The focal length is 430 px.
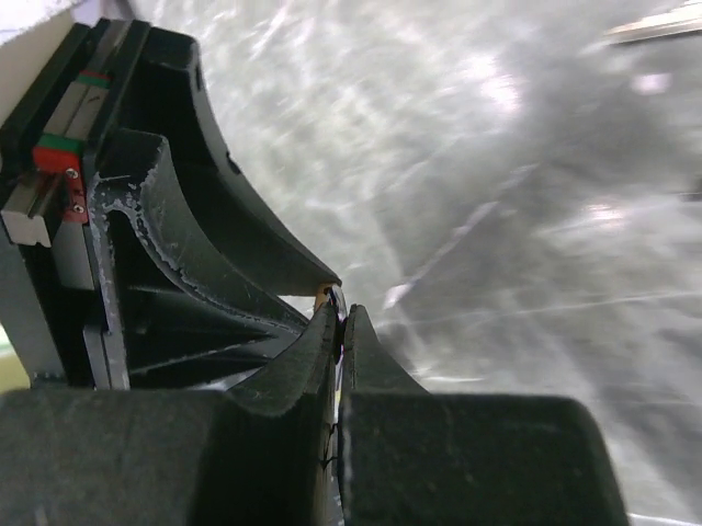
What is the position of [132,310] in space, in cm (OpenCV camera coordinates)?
(-6.2, 1.4, 11.6)

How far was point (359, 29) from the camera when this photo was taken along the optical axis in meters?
0.216

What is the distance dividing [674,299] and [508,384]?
0.074 meters

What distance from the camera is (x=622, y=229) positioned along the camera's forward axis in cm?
14.1

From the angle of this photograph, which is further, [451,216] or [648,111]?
[451,216]

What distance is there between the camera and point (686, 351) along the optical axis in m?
0.133

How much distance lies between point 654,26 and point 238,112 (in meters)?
0.274

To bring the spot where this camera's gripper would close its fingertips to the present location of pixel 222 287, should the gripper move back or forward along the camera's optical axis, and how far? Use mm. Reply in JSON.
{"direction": "back", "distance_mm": 31}

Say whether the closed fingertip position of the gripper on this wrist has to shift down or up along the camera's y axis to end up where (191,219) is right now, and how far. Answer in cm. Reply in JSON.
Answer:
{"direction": "up", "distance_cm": 2.8}

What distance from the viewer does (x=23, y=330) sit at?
106 mm

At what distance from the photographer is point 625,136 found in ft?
0.446

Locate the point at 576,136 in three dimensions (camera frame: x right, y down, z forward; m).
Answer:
(0.075, -0.043, 0.147)

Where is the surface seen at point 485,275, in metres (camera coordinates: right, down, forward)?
(0.054, 0.006, 0.185)

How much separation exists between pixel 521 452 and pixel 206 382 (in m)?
0.148

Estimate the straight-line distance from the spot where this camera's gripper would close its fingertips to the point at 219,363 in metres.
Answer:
0.053

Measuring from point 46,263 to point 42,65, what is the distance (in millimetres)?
42

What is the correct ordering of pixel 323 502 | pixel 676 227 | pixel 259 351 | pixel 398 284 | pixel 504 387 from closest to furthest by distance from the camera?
pixel 323 502, pixel 676 227, pixel 259 351, pixel 504 387, pixel 398 284

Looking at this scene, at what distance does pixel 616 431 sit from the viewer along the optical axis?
0.504ft

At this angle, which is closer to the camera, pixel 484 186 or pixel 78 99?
pixel 78 99

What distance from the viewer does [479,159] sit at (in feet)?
0.581

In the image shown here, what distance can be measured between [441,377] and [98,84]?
0.183 m

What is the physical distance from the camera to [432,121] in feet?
0.630

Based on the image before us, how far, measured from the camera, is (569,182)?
0.151m

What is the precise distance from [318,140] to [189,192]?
0.131 meters

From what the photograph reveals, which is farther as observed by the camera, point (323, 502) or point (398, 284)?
point (398, 284)

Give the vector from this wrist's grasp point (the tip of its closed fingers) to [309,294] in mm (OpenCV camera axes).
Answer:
(-16, -4, 42)

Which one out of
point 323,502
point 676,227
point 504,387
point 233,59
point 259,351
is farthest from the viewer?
point 233,59
